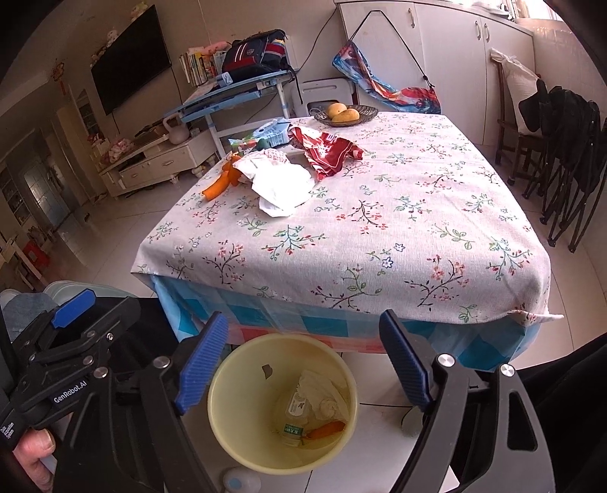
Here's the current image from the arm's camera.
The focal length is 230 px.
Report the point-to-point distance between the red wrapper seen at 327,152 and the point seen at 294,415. 0.494 m
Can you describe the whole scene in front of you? A table with a floral cloth stands in a home, with crumpled paper, a red wrapper, some orange scraps and a dish of yellowish-brown food on it. Below the table edge, between the gripper's blue-padded jaws, is a pale yellow bin with some rubbish inside. Behind the table are white cabinets, a blue folding table with bags and books, and a wall-mounted TV.
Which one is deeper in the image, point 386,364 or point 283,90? point 283,90
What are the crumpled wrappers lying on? They are on a table covered with a white floral tablecloth.
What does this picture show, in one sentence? It shows a gripper with blue pads over a pale yellow bin, in front of a floral-covered table with crumpled wrappers and a dish of food on it.
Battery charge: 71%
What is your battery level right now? It is at 71%.
